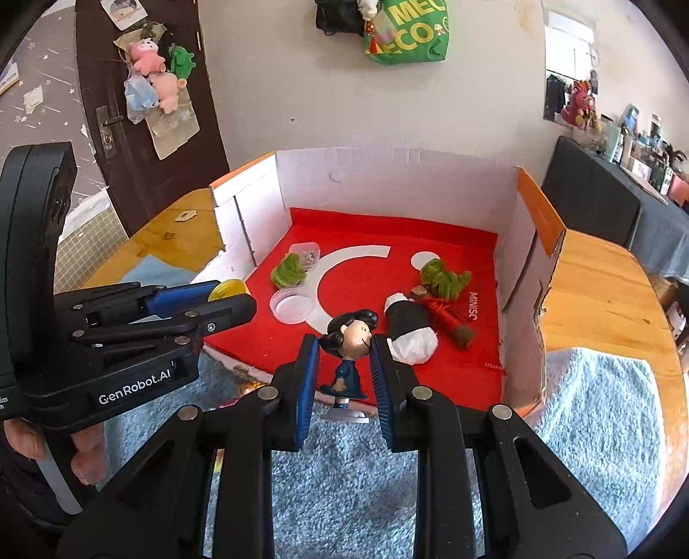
**The blue dress seen at (347, 380) is how far from the spot at pixel (384, 342)? Tell me briefly.**
Estimated: 2.5 centimeters.

**Give me the depth of the blue dress seen at (347, 380). Tell me briefly.**
11.5 centimeters or so.

**Where along the depth axis is the spot at pixel (550, 129), counting from the camera? Tell me briefly.**
It's 78.4 centimeters away.

**Do you think the spot at pixel (384, 342) or the spot at pixel (476, 216) is closer to the camera? Tell me briefly.**
The closer one is the spot at pixel (384, 342).

**How far off is the spot at pixel (196, 310) from whoever took this picture? Tell me briefly.**
Maybe 12.4 centimeters.

**Report the depth value at the spot at pixel (308, 460). Tell me briefly.**
Roughly 14.2 centimeters from the viewpoint.

**What depth would a depth sensor at the camera report for the spot at pixel (211, 354)? Tell me briefly.**
I'd estimate 16.4 centimeters.

**Work out how far the spot at pixel (223, 137) is from the camera's viewpoint. Tell me briefly.**
Roughly 140.4 centimeters.

